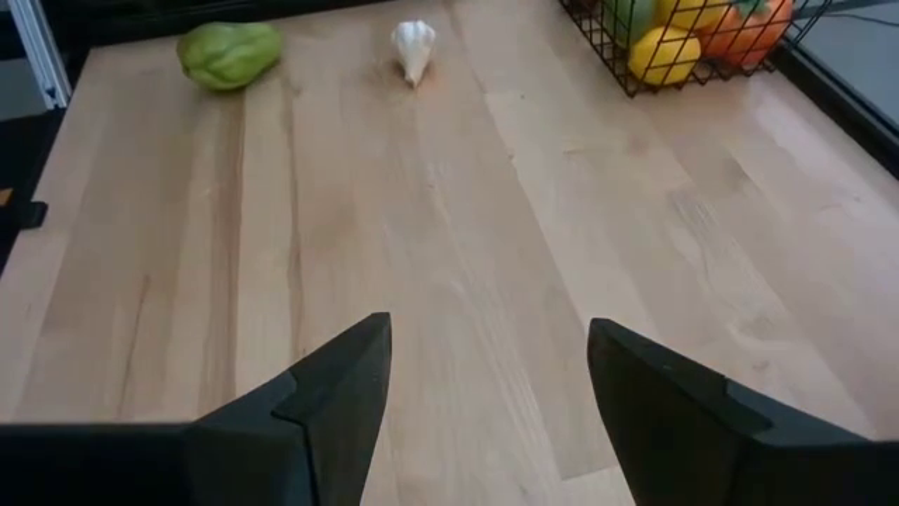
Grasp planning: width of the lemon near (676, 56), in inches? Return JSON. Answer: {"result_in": 2.3}
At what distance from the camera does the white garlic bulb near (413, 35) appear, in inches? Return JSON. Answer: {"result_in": 17.8}
